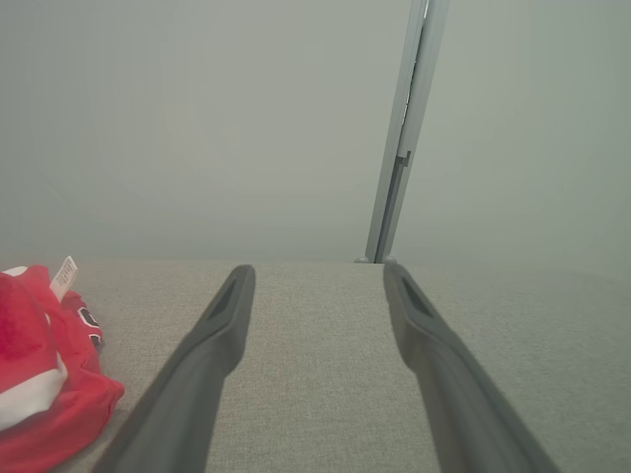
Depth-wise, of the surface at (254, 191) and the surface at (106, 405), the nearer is the surface at (106, 405).
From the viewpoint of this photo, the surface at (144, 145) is 61.2 cm away.
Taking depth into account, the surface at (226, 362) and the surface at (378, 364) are 22.3 cm apart.
